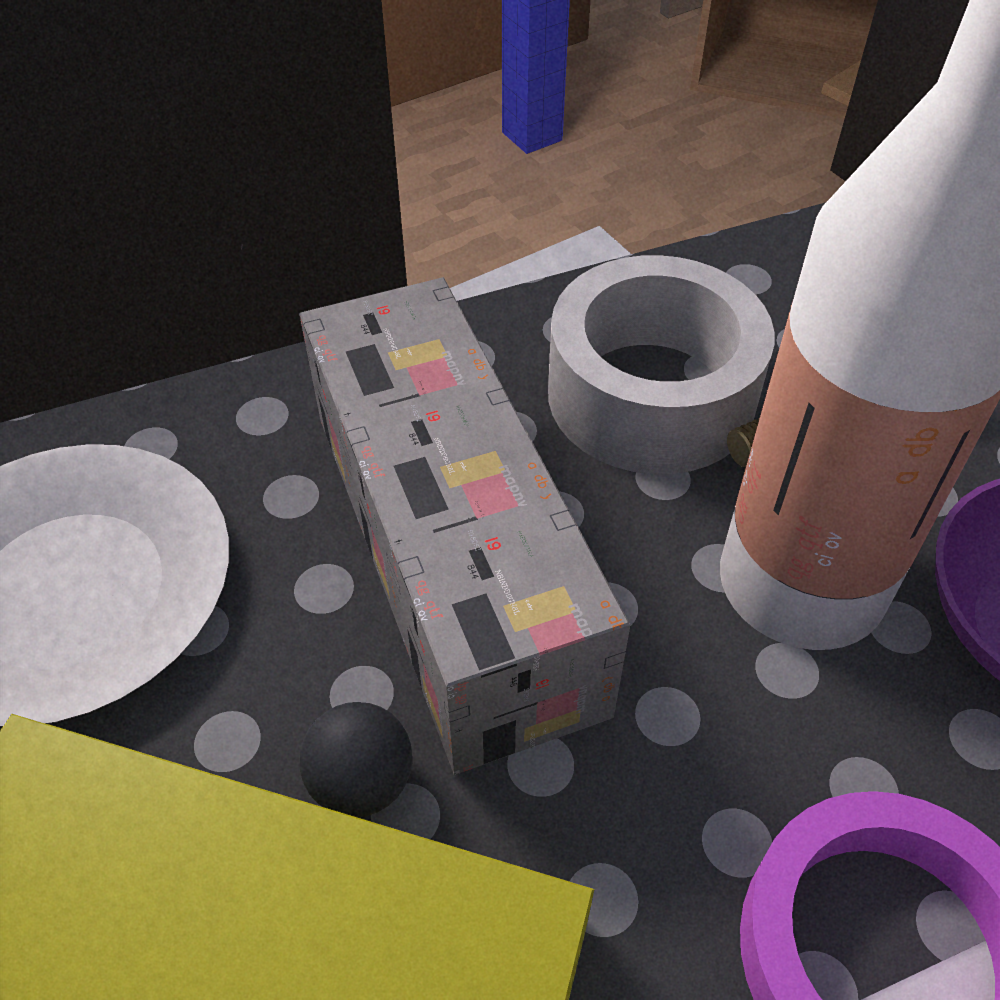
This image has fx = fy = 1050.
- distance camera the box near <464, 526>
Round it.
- 41 cm.
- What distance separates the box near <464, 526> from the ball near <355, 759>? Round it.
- That's roughly 10 cm.
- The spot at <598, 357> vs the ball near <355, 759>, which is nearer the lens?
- the ball near <355, 759>
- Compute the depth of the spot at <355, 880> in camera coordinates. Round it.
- About 36 cm from the camera.
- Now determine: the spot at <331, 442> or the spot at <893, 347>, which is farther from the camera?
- Looks like the spot at <331, 442>.
